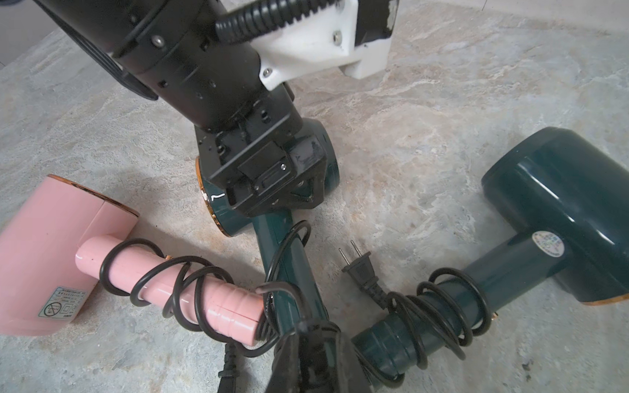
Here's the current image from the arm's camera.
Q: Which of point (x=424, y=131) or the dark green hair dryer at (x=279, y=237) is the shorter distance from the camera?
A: The dark green hair dryer at (x=279, y=237).
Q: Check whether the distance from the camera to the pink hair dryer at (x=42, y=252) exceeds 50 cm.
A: Nope.
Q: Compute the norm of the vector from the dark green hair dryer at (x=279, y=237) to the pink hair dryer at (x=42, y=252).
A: 18.5 cm.
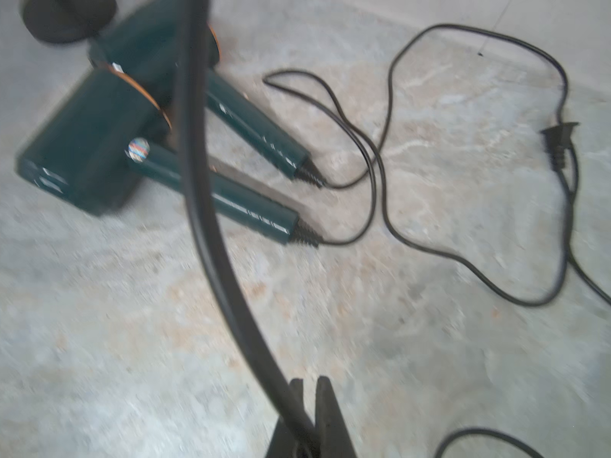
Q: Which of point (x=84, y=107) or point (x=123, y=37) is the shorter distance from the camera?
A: Point (x=84, y=107).
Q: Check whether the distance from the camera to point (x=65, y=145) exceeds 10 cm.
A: Yep.
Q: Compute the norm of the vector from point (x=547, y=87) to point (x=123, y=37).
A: 48.8 cm.
